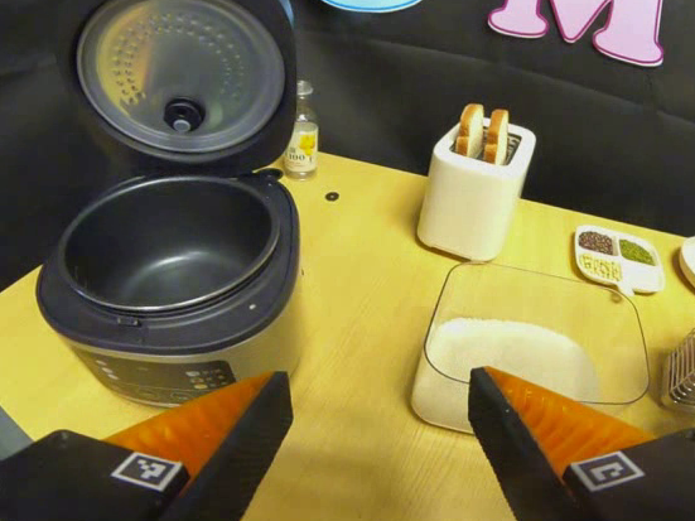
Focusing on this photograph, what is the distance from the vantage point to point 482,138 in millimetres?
517

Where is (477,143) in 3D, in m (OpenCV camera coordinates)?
(0.177, -0.179, 0.507)

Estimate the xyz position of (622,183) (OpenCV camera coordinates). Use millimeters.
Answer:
(560, -156, 670)

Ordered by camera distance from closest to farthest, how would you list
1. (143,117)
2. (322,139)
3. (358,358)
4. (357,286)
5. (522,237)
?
(143,117)
(358,358)
(357,286)
(522,237)
(322,139)

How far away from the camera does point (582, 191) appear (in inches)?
28.07

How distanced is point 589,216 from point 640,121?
0.24 metres

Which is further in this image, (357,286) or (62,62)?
(357,286)

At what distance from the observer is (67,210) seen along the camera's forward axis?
2.815ft

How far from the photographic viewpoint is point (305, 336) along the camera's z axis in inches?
17.56

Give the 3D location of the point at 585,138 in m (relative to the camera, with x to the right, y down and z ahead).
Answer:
(0.463, -0.254, 0.647)

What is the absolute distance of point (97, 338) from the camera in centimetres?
24.0

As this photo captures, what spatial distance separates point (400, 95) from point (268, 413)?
0.74m

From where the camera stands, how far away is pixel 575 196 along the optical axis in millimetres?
725

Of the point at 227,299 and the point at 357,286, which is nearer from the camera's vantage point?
the point at 227,299

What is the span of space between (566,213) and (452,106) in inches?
12.85

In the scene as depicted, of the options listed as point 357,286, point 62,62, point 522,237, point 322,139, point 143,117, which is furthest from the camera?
point 322,139

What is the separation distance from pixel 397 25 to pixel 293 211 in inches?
21.16

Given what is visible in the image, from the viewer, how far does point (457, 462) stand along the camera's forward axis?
0.32 metres

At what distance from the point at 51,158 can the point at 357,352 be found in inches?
34.70

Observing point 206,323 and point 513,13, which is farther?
point 513,13

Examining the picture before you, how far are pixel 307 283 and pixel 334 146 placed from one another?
449 mm

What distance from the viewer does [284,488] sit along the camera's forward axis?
0.970ft

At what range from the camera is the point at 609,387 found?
0.35 meters
